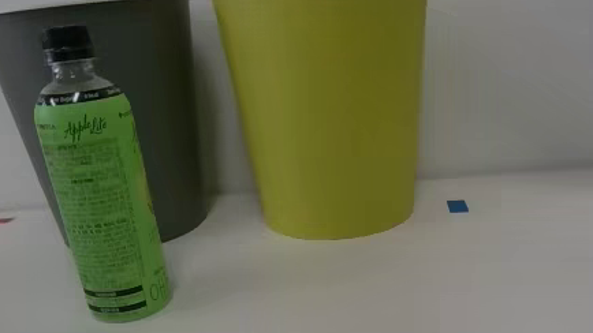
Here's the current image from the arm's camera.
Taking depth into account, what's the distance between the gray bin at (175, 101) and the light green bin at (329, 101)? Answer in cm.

16 cm

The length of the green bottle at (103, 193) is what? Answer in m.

0.20 m

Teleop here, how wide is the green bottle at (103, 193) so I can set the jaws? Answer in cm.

6 cm

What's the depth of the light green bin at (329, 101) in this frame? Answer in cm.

45 cm

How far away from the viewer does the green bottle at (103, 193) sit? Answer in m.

0.36 m

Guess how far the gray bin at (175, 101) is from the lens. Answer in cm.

51 cm

